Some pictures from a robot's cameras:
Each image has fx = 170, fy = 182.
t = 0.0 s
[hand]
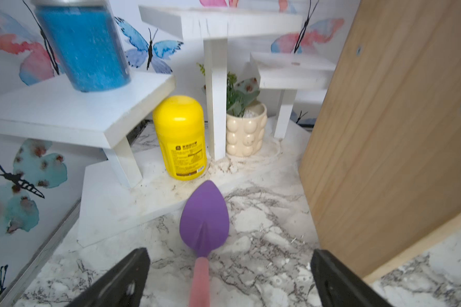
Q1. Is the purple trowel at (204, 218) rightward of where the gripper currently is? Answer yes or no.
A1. no

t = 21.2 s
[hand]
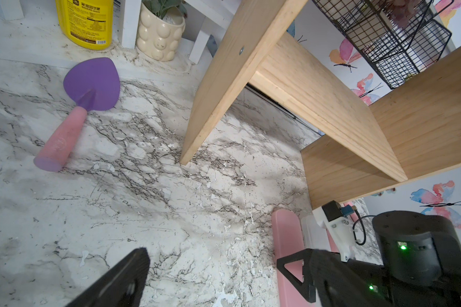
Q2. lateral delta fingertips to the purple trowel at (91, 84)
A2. 23.0 centimeters left

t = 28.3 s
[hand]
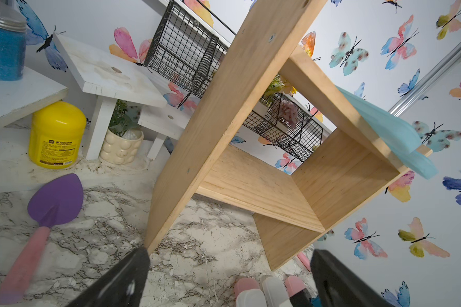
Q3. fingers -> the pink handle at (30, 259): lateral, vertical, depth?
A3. 28.3 centimeters left; 14.3 centimeters down; 9.9 centimeters forward

